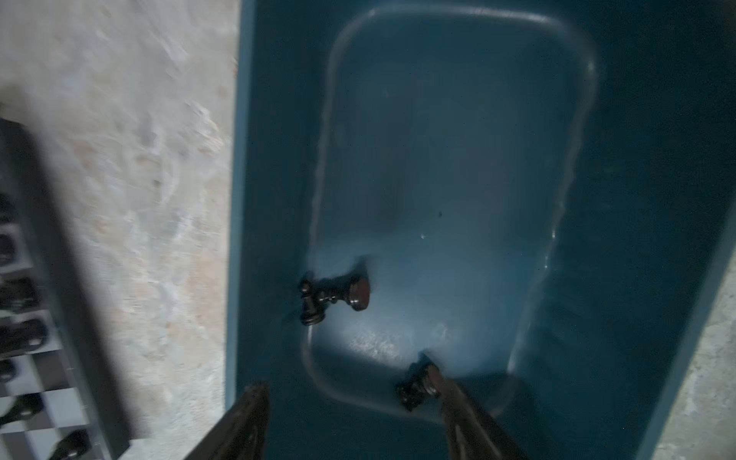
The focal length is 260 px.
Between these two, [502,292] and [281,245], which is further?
[502,292]

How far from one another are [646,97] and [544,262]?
79 mm

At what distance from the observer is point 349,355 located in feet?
0.561

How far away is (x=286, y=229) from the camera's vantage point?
13.1 centimetres

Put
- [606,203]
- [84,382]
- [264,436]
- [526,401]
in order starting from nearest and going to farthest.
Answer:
[264,436], [606,203], [526,401], [84,382]

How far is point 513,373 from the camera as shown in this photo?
0.157 meters

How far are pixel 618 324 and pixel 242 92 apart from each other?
17.3 cm

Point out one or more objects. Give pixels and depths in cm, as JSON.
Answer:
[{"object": "dark teal tray", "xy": [279, 159], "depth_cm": 11.3}]

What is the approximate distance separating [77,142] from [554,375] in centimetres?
32.3

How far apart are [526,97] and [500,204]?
0.173ft

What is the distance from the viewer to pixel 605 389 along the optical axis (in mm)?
110

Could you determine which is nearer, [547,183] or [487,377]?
[547,183]

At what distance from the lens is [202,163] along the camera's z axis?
0.542 feet

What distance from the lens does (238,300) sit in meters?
0.103

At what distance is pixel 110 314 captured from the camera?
19.2cm

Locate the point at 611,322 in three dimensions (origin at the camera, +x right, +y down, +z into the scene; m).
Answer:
(0.113, 0.030, 0.113)

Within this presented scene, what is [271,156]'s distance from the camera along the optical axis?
10.7 cm

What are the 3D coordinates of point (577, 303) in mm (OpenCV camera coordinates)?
(113, 26, 131)
